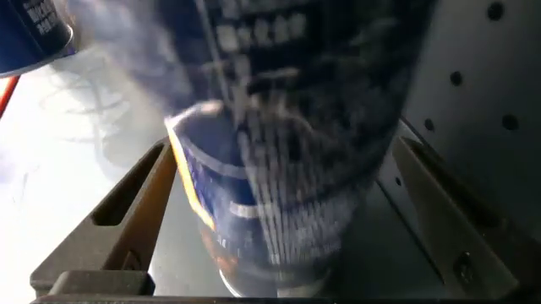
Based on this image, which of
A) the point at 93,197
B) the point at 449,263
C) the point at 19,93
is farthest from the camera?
the point at 19,93

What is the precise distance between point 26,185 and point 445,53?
301mm

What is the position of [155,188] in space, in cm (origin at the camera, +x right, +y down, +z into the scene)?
(-3.9, 1.3, 9.6)

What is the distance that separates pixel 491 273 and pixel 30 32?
0.800 ft

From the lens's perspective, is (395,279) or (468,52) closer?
(468,52)

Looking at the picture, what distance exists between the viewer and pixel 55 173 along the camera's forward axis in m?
0.233

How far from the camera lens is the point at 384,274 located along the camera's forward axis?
0.165 meters

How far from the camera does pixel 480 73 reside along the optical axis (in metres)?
0.094

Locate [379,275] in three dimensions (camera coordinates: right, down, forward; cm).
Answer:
(6.6, 7.3, 16.5)

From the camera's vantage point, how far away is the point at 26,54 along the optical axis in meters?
0.167

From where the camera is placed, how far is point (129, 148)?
0.246m

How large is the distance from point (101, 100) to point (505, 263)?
0.337 meters

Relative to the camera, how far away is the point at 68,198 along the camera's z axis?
0.713 feet

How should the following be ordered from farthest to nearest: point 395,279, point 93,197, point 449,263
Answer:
point 93,197 > point 395,279 > point 449,263

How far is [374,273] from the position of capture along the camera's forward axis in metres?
0.166

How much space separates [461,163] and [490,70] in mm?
40

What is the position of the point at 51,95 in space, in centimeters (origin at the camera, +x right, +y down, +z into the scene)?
(-24.0, -6.3, 30.2)

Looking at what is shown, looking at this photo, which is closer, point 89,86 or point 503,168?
point 503,168

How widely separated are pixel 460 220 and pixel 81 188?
0.250 m

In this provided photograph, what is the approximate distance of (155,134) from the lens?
10.04 inches

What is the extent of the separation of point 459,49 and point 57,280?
0.455 ft

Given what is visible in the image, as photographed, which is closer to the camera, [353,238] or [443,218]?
[443,218]

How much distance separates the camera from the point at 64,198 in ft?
0.713
